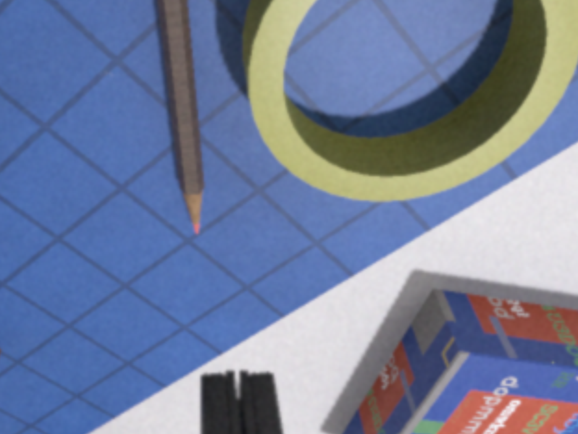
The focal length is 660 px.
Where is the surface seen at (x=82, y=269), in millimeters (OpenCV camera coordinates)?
(-86, 22, 265)

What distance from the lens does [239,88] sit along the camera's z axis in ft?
0.73

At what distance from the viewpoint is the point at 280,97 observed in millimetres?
199

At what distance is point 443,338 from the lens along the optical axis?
28.4 centimetres

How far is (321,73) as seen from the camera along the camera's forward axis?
22.3 centimetres

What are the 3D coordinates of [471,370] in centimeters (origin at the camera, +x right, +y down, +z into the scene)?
(7.2, 6.1, 28.0)

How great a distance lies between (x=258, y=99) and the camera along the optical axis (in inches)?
7.83

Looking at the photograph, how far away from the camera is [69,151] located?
0.23 m

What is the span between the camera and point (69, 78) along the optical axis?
0.690ft

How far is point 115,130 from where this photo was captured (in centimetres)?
22.6
